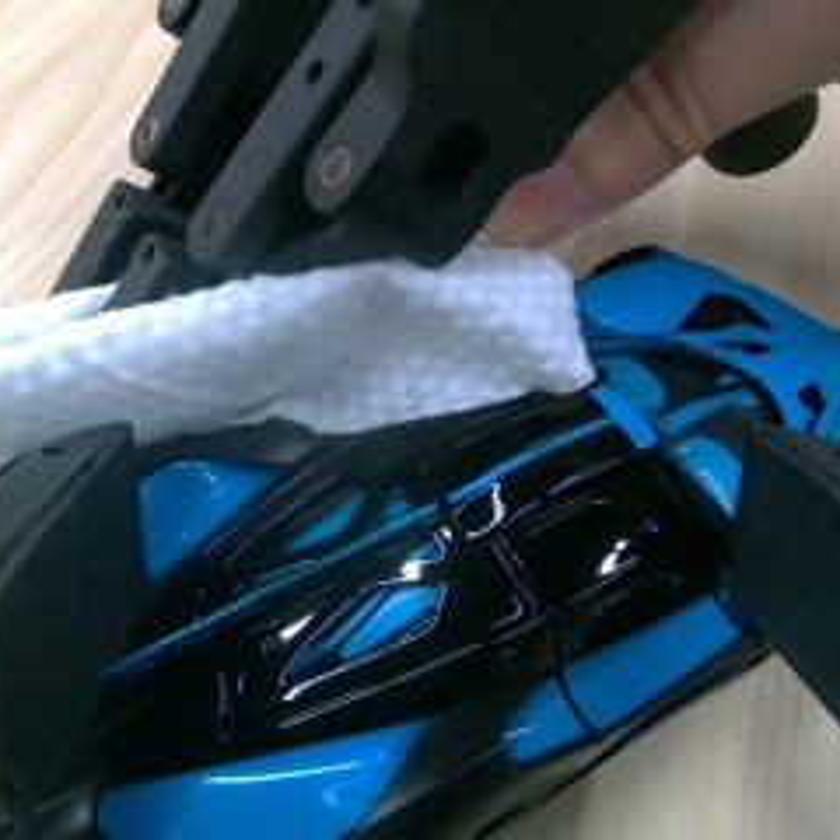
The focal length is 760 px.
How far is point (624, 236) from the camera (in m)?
0.179
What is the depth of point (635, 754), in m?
0.111
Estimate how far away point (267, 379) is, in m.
0.104
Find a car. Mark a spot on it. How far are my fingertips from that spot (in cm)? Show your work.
Where the fingertips would meet: pixel (429, 470), depth ≈ 11.4 cm
Car: pixel (439, 617), depth ≈ 9.1 cm
Ahead = object depth − fingertip depth = 9.1 − 11.4 = -2.3 cm
Right of the fingertips ≈ -0.1 cm
Down from the fingertips ≈ 1.6 cm
Straight-line distance = √(ahead² + right² + down²) = √((-2.3)² + (-0.1)² + 1.6²) = 2.8 cm
